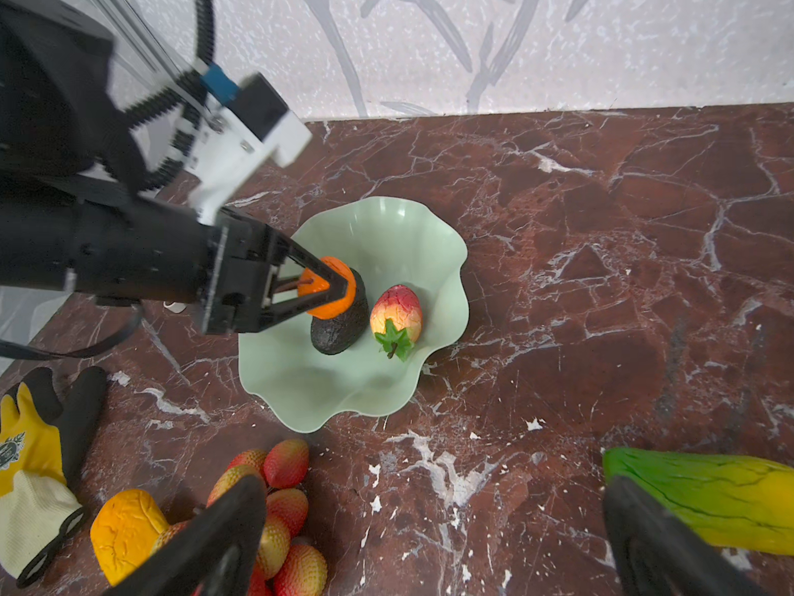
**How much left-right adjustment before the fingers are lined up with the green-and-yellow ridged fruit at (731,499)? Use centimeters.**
Right by 17.4 centimeters

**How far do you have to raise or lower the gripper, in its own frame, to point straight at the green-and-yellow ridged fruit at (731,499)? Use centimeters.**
Down by 9.9 centimeters

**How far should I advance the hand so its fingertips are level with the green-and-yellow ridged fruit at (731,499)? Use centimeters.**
6.2 centimeters

